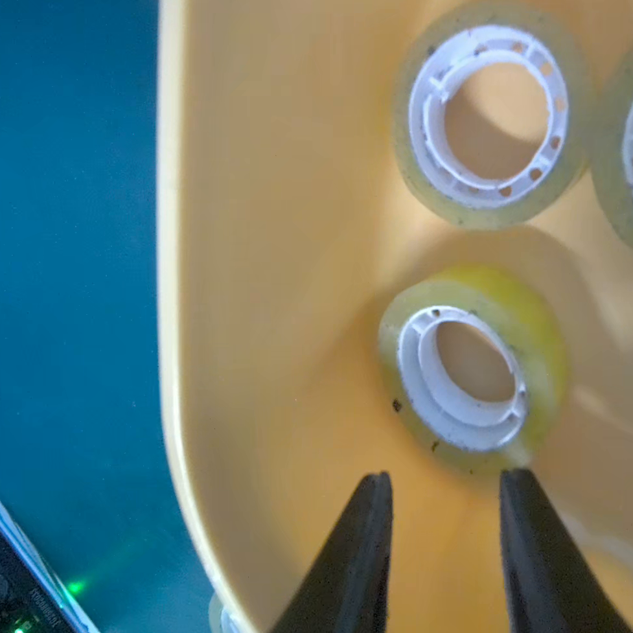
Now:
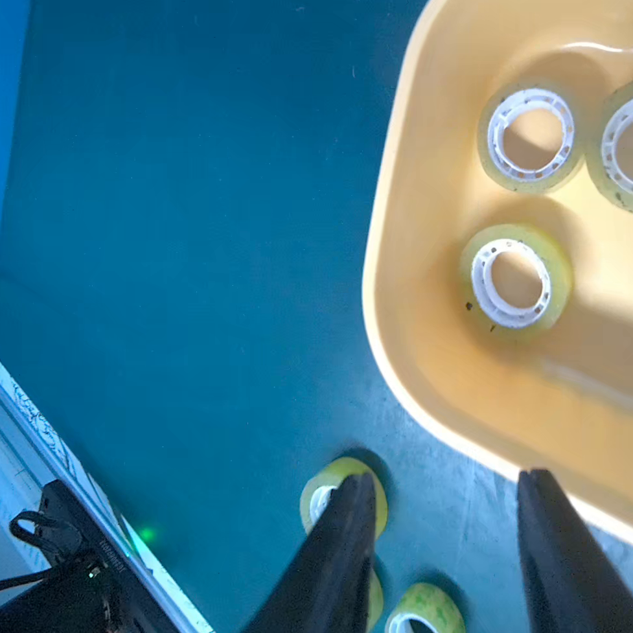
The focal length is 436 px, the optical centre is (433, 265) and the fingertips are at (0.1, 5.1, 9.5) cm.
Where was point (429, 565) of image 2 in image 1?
out of view
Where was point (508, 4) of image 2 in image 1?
out of view
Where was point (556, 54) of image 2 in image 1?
out of view
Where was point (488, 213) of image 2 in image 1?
[428, 250]
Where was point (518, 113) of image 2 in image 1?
[466, 73]
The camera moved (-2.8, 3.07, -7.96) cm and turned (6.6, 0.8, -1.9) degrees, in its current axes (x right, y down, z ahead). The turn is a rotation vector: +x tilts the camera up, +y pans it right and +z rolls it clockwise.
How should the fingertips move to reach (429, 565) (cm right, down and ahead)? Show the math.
Same point in image 1: out of view, so can't triangulate
Depth ≈ 23.7 cm
Right of the camera ≈ -0.2 cm
Down from the camera ≈ 15.2 cm
Offset = (right, down, depth) − fingertips = (-0.2, 15.2, 23.7) − (0.1, 5.1, 9.5) = (-0.3, 10.1, 14.2) cm
Between the fingers? no
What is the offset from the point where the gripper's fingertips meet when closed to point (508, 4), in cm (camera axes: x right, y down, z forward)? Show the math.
Same point in image 1: out of view, so can't triangulate
Depth ≈ 14.7 cm
Right of the camera ≈ 2.6 cm
Down from the camera ≈ -8.2 cm
Offset = (right, down, depth) − fingertips = (2.6, -8.2, 14.7) − (0.1, 5.1, 9.5) = (2.5, -13.3, 5.2) cm
Between the fingers? no
